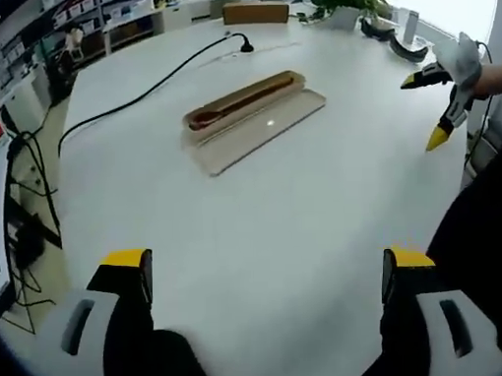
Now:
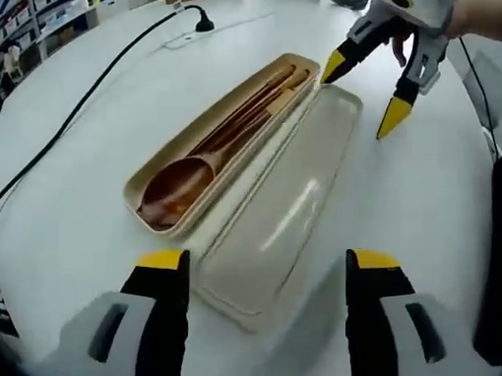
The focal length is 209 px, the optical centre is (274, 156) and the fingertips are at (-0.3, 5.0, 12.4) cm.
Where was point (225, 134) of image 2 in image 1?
[241, 105]
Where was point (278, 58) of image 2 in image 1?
[282, 72]
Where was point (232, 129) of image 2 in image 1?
[245, 103]
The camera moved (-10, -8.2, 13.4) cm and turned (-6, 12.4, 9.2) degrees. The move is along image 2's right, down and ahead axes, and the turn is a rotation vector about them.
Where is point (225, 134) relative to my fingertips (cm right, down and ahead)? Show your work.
In image 1: (241, 105)
Lens distortion: small
Corrected for the turn = (241, 105) rotated by (6, -12.4, -9.2) degrees = (180, 87)
Shift in y = 87 − 134 = -47 px
Pixels from centre = 87 − 156 = -69 px
Depth = (focal length × move down − pixels from centre × move ahead) ÷ shift = (209 × (-8.2) − (-69) × 13.4) ÷ (-47) = (-1713.8 − (-924.6)) ÷ (-47) = -789.2 ÷ (-47) = 16.8 cm
Right of the camera = (x − centre x) × depth ÷ focal length = (225 − 274) × 16.8 ÷ 209 = -3.9 cm
Down from the camera = (y − centre y) × depth ÷ focal length = (134 − 156) × 16.8 ÷ 209 = -1.8 cm
Offset = (right, down, depth) − fingertips = (-3.9, -1.8, 16.8) − (-0.3, 5.0, 12.4) = (-3.6, -6.8, 4.4) cm
Is that point where the fingertips would close? no
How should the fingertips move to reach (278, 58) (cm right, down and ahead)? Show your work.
In image 1: (282, 72)
Lens distortion: small
Corrected for the turn = (282, 72) rotated by (6, -12.4, -9.2) degrees = (219, 47)
Shift in x = 219 − 278 = -59 px
Pixels from centre = 219 − 274 = -55 px
Depth = (focal length × move right − pixels from centre × move ahead) ÷ shift = (209 × (-10) − (-55) × 13.4) ÷ (-59) = (-2090 − (-737)) ÷ (-59) = -1353 ÷ (-59) = 22.9 cm
Right of the camera ≈ 0.4 cm
Down from the camera ≈ -11.7 cm
Offset = (right, down, depth) − fingertips = (0.4, -11.7, 22.9) − (-0.3, 5.0, 12.4) = (0.7, -16.7, 10.5) cm
Is that point where the fingertips would close? no
